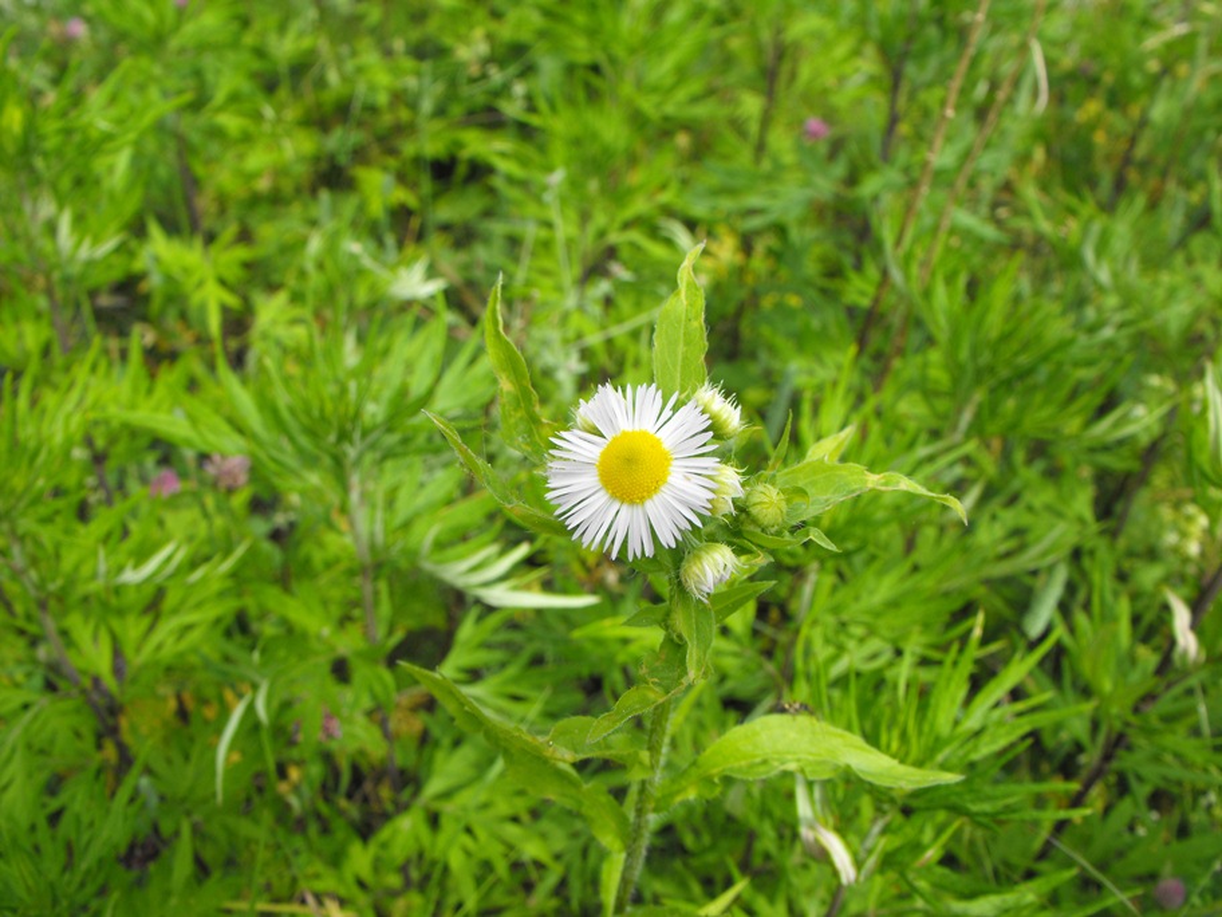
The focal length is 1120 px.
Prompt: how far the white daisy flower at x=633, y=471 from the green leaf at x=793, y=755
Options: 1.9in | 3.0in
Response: 1.9in

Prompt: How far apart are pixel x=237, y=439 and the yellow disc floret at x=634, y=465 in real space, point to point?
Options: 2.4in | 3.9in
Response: 3.9in

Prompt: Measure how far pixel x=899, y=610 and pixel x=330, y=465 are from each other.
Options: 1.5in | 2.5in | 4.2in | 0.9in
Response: 4.2in

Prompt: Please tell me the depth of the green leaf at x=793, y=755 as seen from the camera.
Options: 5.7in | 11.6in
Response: 5.7in

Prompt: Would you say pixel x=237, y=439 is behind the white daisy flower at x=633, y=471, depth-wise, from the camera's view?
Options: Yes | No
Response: Yes

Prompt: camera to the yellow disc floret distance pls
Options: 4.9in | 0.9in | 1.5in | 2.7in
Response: 4.9in

